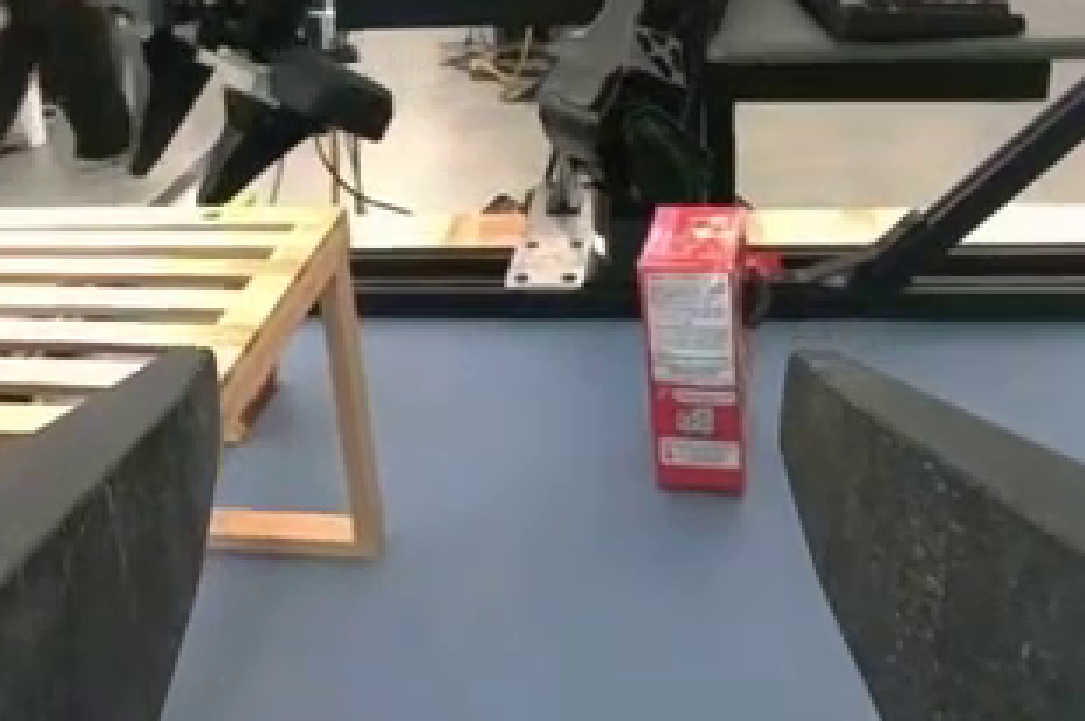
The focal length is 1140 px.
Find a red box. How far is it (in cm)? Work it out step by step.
Position in the image: (691, 257)
Endpoints: (690, 207), (698, 487)
Size in the image = √((698 − 690)² + (487 − 207)²) = 280 px
Actual size ≈ 13.2 cm
Depth = focal length × actual size / size in the image = 1140 × 13.2 / 280 = 53.7 cm
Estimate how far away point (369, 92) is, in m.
0.545
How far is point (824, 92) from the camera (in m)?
1.042
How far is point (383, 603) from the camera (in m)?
0.490
